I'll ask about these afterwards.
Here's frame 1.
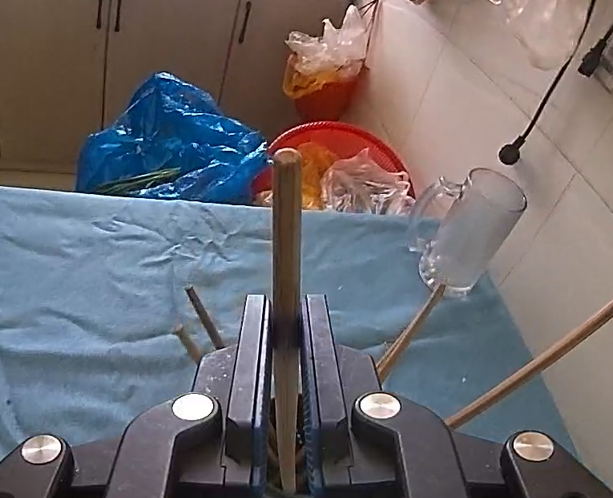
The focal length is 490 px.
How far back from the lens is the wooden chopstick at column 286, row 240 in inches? I'd say 4.3 in.
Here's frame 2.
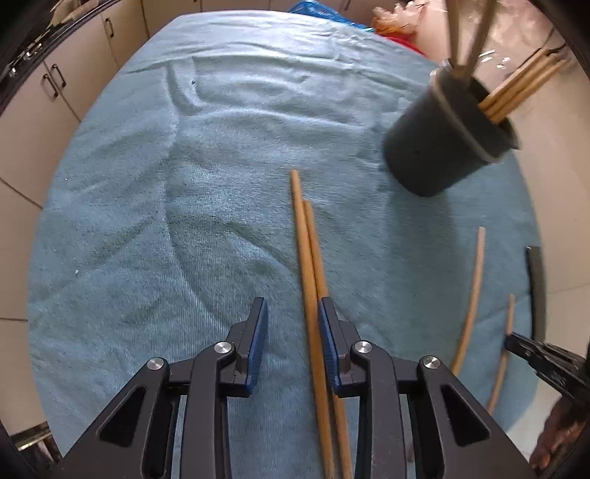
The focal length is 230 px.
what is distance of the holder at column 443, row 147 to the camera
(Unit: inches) Around 4.6 in.
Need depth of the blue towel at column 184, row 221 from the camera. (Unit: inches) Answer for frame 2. It's about 5.2 in away.
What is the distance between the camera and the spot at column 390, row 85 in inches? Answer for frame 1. Looks like 45.3 in.
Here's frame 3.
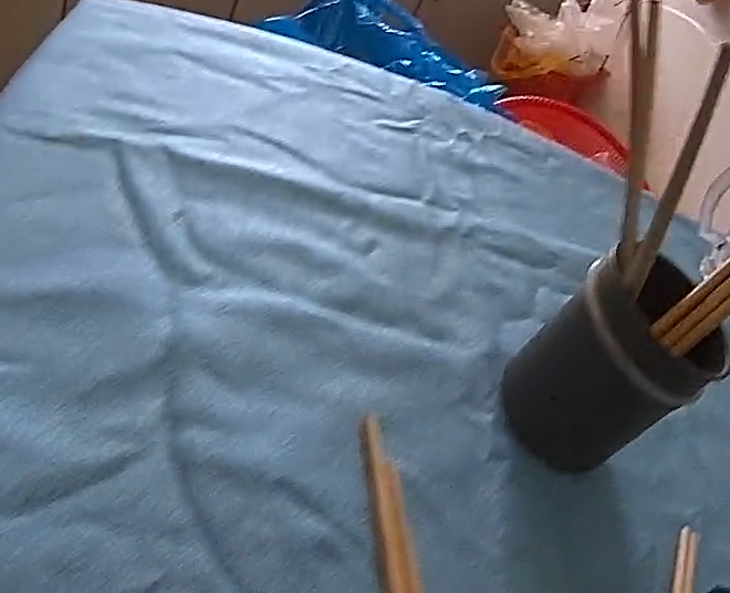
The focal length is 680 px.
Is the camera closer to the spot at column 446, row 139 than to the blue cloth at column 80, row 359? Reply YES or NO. NO
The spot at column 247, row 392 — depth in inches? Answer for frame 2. 2.5 in, roughly.
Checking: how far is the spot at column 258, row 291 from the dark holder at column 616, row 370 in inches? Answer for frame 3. I'd say 6.8 in.
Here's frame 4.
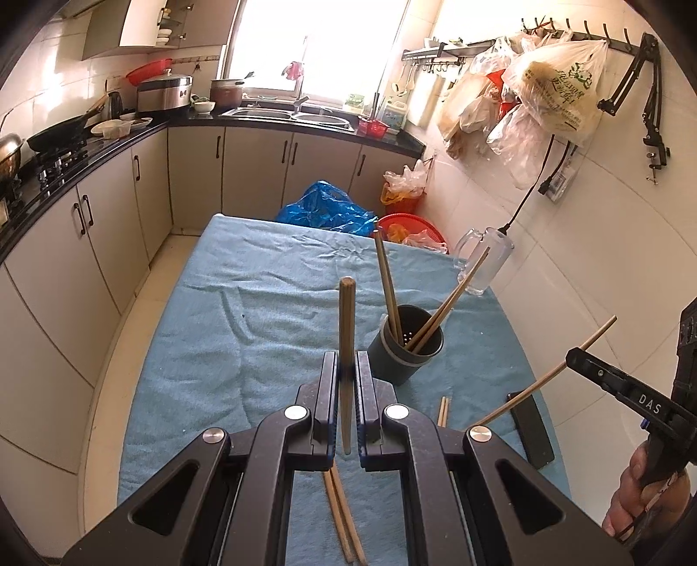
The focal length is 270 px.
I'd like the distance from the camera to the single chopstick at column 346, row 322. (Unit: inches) 4.3 in, roughly.
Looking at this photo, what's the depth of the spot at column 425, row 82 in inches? Close to 46.3 in.
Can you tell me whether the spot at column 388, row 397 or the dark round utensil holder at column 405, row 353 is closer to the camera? Going with the spot at column 388, row 397.
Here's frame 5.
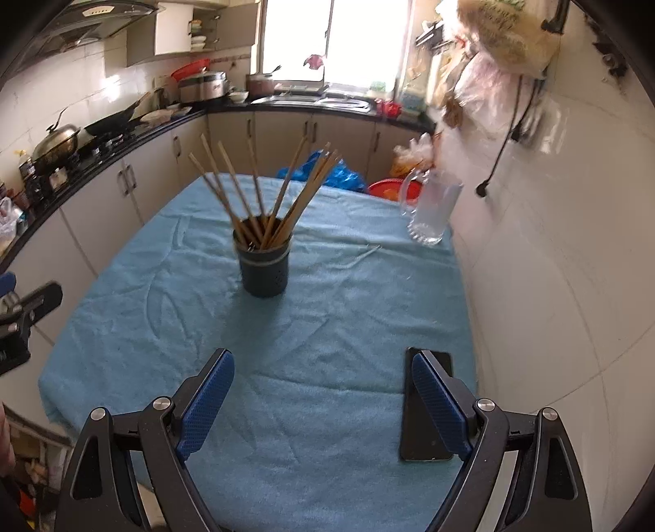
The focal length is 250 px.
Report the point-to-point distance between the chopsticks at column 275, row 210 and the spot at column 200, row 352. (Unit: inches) My estimate is 8.8 in.
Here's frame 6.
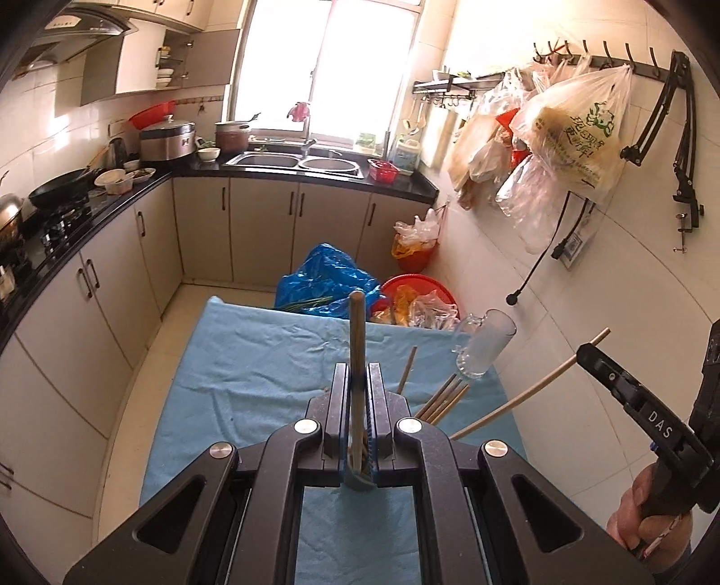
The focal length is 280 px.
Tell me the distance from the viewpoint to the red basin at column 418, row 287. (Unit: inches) Roughly 41.0 in from the viewpoint.
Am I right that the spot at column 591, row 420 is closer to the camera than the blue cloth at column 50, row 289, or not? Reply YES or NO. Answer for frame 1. NO
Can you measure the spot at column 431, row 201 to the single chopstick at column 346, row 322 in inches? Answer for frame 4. Close to 49.5 in.
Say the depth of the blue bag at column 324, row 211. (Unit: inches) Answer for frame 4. Looks like 36.1 in.
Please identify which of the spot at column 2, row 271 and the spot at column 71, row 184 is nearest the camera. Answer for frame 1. The spot at column 2, row 271 is closest.
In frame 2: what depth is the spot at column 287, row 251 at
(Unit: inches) 5.5 in from the camera.
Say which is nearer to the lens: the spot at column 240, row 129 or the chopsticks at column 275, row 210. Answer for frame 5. Going with the chopsticks at column 275, row 210.
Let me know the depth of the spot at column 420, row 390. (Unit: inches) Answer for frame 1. I'd say 19.5 in.
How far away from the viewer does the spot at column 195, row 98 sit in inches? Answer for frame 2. 6.2 in from the camera.
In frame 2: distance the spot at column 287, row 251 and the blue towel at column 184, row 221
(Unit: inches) I get 2.7 in.
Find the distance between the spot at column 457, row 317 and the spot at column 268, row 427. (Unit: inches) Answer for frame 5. They're about 13.5 in apart.
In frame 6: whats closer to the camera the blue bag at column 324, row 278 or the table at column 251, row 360 The table is nearer the lens.
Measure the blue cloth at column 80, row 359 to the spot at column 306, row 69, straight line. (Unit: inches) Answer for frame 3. Close to 13.5 in.
